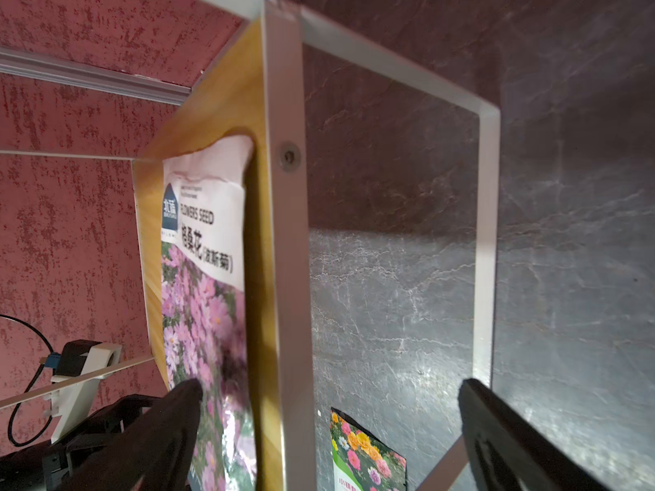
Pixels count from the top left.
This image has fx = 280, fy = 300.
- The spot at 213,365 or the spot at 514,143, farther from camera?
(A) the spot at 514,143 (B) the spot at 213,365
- (A)
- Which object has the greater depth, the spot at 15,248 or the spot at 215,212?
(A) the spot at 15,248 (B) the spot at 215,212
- (A)
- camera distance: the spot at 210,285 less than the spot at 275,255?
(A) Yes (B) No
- (B)
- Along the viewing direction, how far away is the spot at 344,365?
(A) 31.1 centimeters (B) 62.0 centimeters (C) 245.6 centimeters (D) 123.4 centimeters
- (A)
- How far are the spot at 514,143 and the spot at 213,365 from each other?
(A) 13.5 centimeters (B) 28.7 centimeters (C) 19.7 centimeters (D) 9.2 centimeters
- (C)
